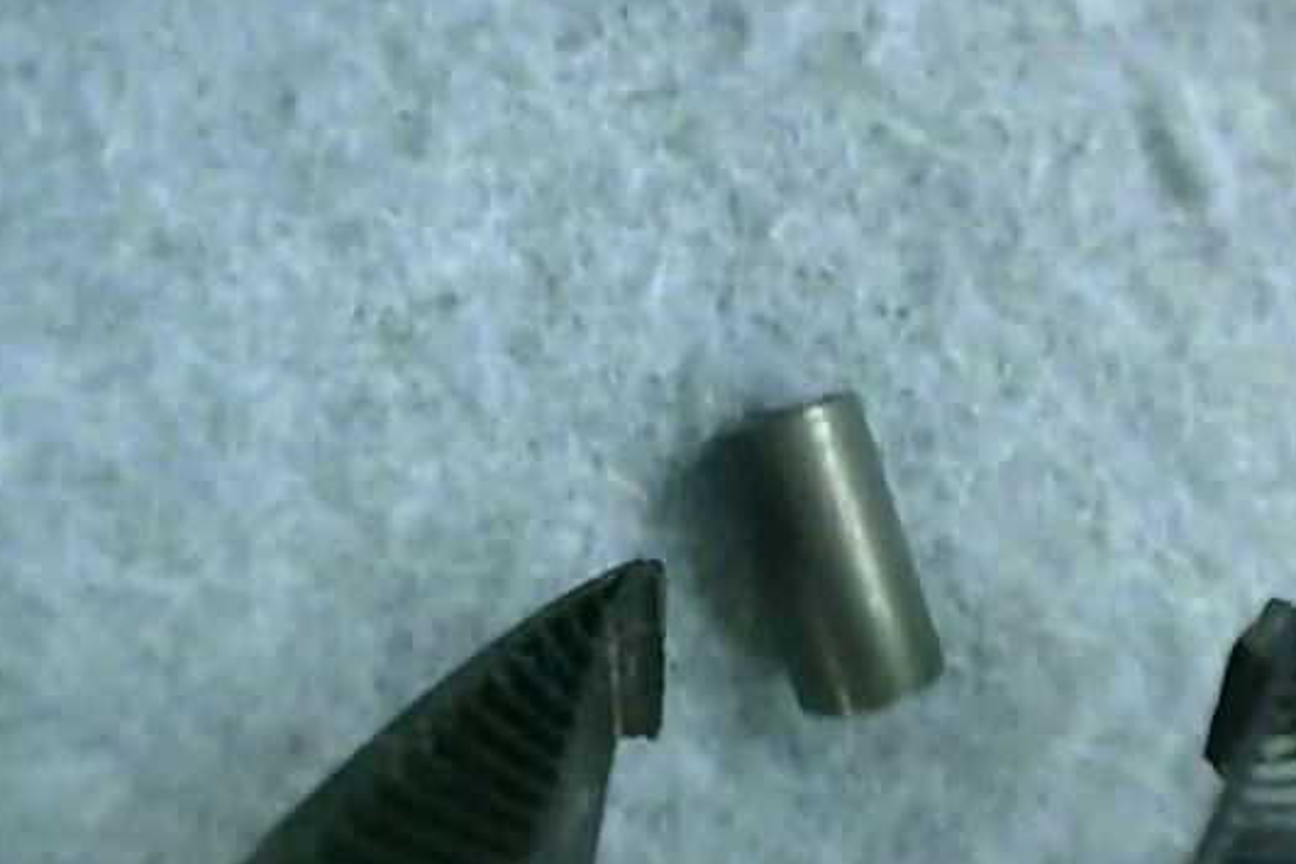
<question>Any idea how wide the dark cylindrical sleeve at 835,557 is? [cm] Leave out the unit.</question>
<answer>1.6</answer>
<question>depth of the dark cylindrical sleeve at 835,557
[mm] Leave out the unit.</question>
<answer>120</answer>
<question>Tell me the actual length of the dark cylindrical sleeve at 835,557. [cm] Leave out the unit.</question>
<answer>3.4</answer>
